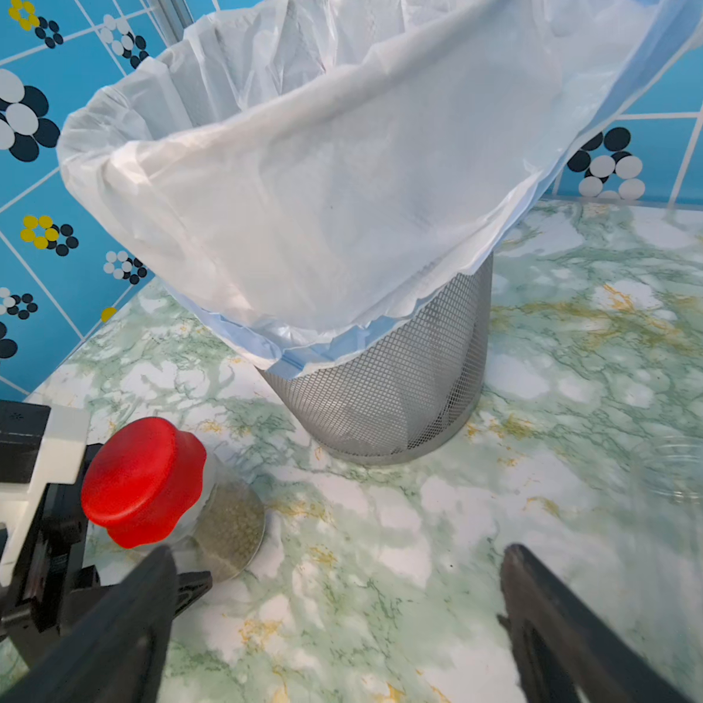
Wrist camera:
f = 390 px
Query: Along the gripper's pointing direction, how far is the fingertip plane from the wide red lid?
Result: Something like 10.9 cm.
Query: side-to-side offset of the wide red lid from fingertips
Result: Estimate: 11.1 cm to the left.
